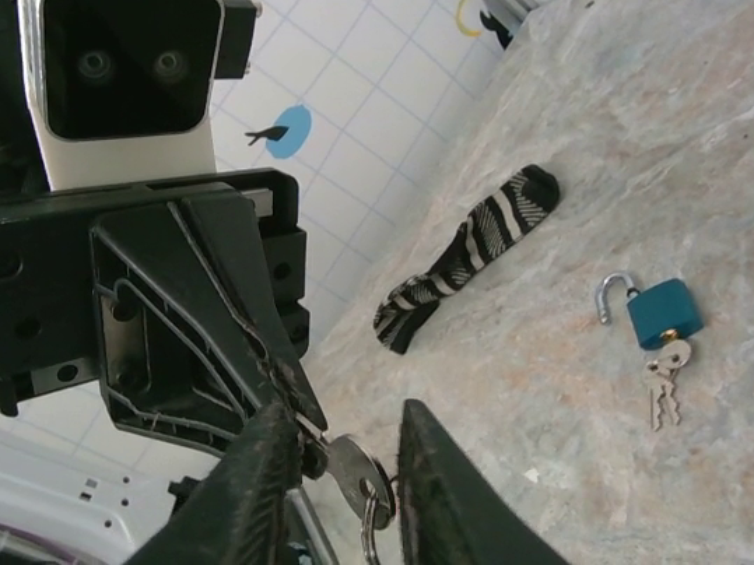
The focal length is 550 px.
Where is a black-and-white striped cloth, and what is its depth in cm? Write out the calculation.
Position in the image: (507, 216)
Edge pixels: (379, 337), (548, 175)
Apparent size = √((548 - 379)² + (337 - 175)²) = 234 px
Physical size ≈ 24.5 cm
Depth = focal length × physical size / apparent size = 550 × 24.5 / 234 = 57.6 cm
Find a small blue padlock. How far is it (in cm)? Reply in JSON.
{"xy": [665, 313], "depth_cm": 33.4}
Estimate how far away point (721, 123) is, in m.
0.397
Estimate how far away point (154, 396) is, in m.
0.152
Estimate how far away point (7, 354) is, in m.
0.151
